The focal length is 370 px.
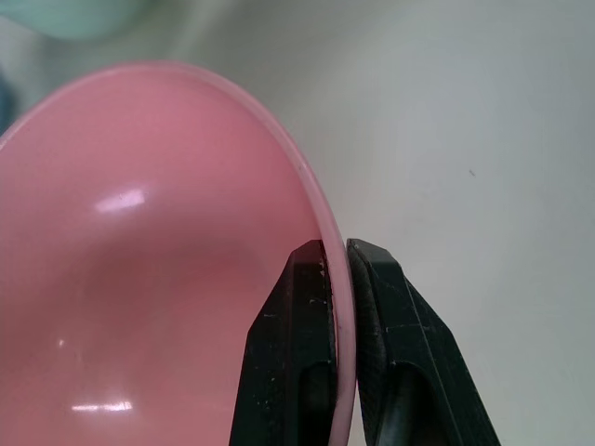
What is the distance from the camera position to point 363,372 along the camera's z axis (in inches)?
2.72

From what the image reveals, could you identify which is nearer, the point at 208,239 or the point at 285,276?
the point at 285,276

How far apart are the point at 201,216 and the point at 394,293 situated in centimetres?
8.2

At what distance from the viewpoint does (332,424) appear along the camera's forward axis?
64 millimetres

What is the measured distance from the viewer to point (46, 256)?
0.14 metres

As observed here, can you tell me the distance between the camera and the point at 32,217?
0.14 m

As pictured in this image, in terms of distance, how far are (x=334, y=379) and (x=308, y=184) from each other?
0.136ft

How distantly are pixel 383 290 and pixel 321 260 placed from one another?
0.01 metres

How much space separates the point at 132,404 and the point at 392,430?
10.7 centimetres

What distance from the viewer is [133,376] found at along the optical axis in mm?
134

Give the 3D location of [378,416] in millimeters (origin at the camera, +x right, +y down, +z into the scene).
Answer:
(15, 34, 65)

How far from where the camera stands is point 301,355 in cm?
6.1

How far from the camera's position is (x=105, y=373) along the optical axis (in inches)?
5.35

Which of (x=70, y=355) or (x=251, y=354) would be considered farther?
(x=70, y=355)

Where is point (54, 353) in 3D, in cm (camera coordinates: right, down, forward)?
(-9.1, 4.9, 13.7)

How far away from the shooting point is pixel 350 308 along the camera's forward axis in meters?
0.07

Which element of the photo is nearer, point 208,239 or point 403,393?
point 403,393

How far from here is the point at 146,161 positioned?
0.13 meters

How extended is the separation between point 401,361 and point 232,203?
7.9 cm

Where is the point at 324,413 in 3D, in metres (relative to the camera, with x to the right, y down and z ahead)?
(0.005, 0.032, 0.062)
